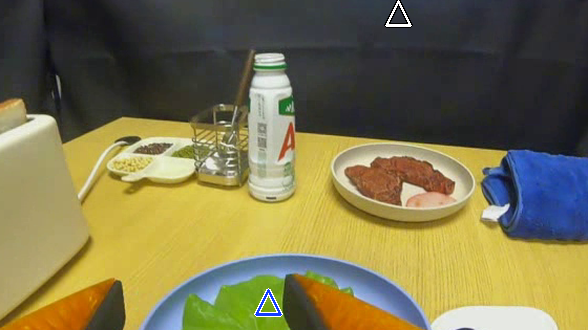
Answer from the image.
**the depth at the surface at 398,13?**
648 millimetres

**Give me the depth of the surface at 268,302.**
252 millimetres

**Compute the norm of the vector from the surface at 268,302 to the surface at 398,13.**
675 millimetres

